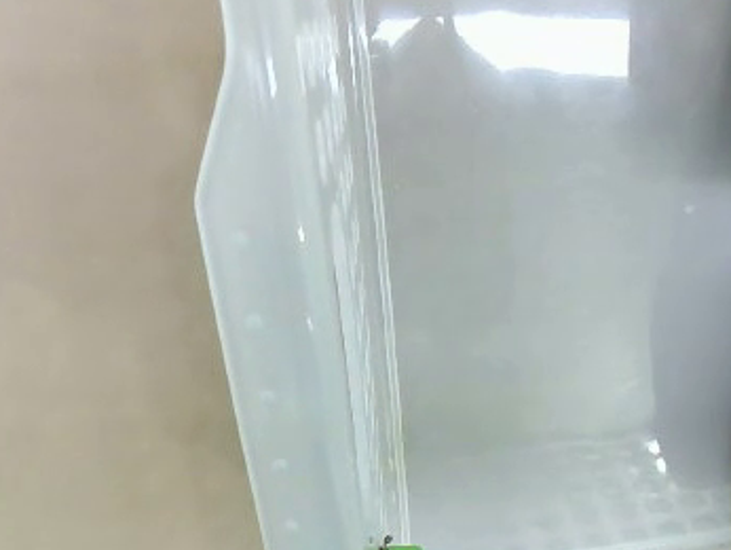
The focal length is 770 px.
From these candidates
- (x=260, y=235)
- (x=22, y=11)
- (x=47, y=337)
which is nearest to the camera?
(x=260, y=235)

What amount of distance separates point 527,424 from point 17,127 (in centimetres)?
13.9

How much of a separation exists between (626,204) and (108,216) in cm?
11.6

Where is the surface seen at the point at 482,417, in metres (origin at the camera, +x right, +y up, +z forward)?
(0.029, -0.035, 0.185)

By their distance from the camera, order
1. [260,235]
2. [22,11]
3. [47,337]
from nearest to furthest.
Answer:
[260,235]
[22,11]
[47,337]

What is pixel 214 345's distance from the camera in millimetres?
175

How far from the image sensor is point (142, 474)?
0.187 m

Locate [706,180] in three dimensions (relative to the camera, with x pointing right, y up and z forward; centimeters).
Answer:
(8.0, 2.4, 16.7)

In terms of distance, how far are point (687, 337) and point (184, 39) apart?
0.449 feet

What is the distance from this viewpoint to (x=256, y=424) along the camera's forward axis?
0.087 m

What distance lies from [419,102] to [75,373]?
0.336 feet

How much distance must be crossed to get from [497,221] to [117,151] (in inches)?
3.28

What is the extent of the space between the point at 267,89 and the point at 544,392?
0.128 meters

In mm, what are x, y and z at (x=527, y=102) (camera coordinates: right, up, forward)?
(34, 37, 157)

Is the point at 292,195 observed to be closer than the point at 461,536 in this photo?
Yes

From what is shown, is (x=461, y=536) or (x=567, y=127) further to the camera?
(x=461, y=536)

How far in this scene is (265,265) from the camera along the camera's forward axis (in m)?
0.082

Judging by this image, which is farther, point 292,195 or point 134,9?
point 134,9

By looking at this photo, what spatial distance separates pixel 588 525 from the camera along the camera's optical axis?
0.199 metres

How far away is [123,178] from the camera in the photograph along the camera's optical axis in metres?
0.159

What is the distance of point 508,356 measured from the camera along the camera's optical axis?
0.590 feet

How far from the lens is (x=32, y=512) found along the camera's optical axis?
0.191 meters

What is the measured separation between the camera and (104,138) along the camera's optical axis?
15.6cm
